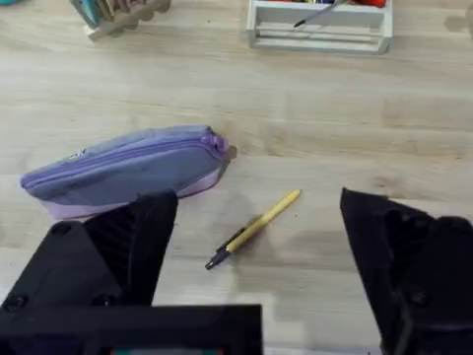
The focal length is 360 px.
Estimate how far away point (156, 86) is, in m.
0.491
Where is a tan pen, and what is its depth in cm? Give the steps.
Location: (254, 229)
Edge pixels: (206, 267), (299, 189)
Size in the image = sqrt((299 - 206)^2 + (267 - 189)^2) = 121 px
Real size ≈ 14.6 cm
Distance from the camera = focal length * real size / size in the image = 360 * 14.6 / 121 = 43.4 cm
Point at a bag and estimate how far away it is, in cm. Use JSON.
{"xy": [125, 168], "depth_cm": 37.1}
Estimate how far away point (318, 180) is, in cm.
45.3
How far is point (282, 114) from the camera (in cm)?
47.5
